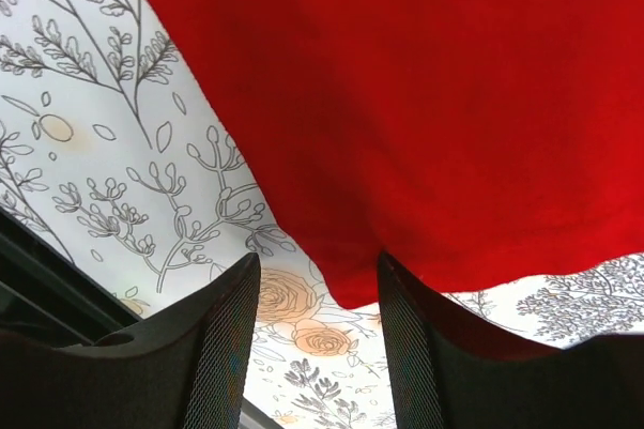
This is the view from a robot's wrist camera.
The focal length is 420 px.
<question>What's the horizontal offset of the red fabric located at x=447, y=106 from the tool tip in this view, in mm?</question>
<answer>Right: 34 mm</answer>
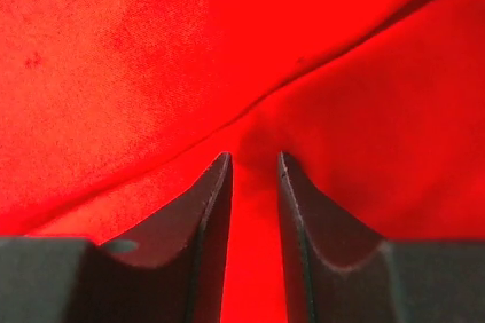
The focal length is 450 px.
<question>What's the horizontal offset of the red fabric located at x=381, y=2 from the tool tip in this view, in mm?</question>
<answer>Right: 33 mm</answer>
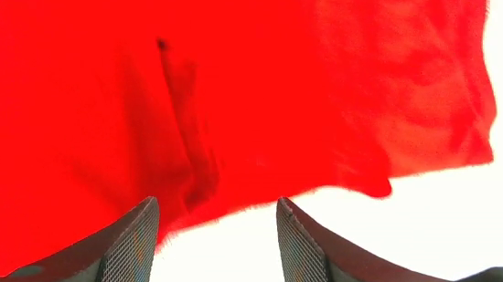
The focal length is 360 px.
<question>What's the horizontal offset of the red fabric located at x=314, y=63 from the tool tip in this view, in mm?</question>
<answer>Right: 61 mm</answer>
